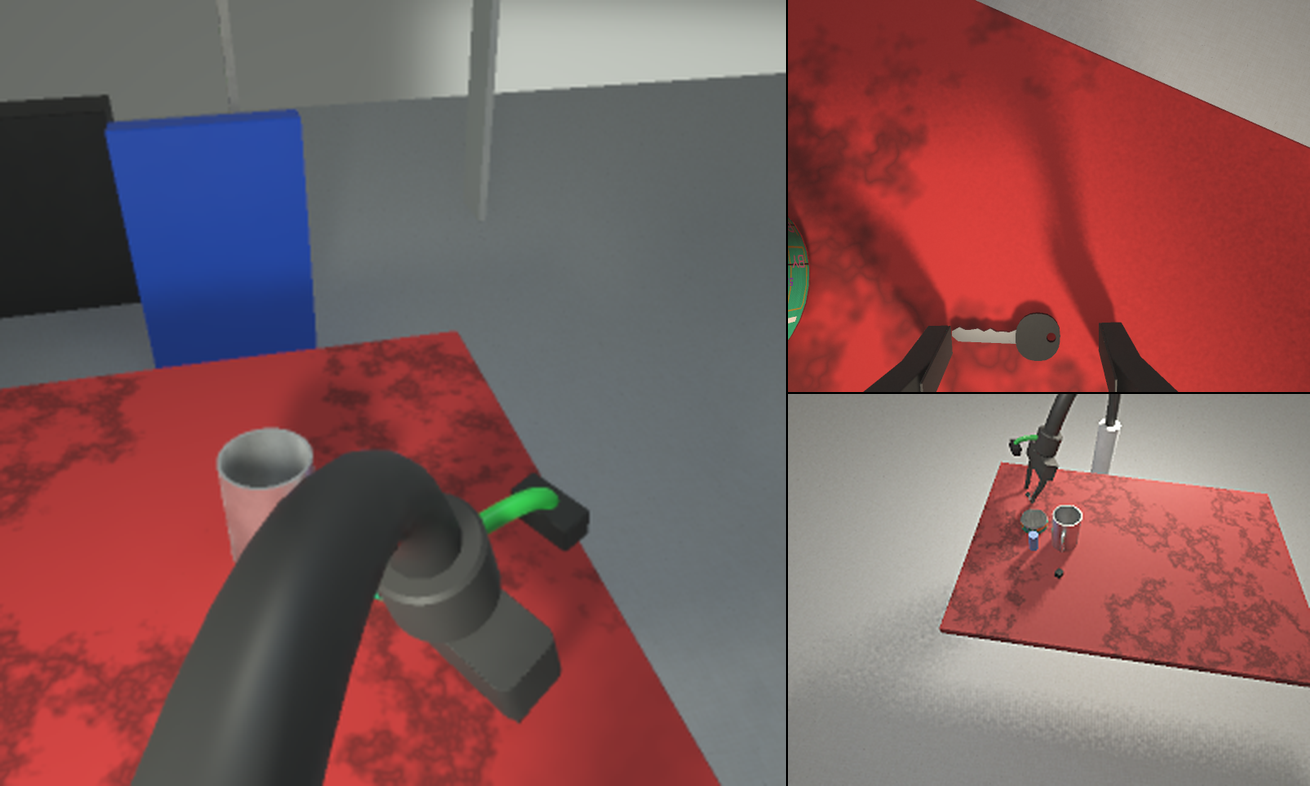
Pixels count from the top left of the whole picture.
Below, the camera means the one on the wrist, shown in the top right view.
Of the two, the key located at (1022, 336) and pixel (1288, 136), the farther is pixel (1288, 136).
In the real scene, the key located at (1022, 336) and pixel (1174, 221) are separated by 0.085 metres, point to point.
The distance of pixel (1288, 136) from pixel (1304, 195) is about 1.093 metres.
Pixel (1211, 38) sits deeper in the scene than pixel (1130, 102), by 0.942 metres.
Measured point to point, pixel (1211, 38) and pixel (1147, 32) are 0.201 metres apart.
